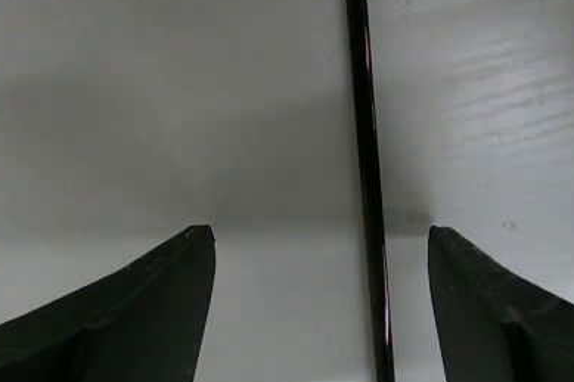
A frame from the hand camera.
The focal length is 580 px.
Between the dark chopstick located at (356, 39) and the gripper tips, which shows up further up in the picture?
the dark chopstick located at (356, 39)
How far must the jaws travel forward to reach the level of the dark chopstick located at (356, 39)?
2.1 centimeters
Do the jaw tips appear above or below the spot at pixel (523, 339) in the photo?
above
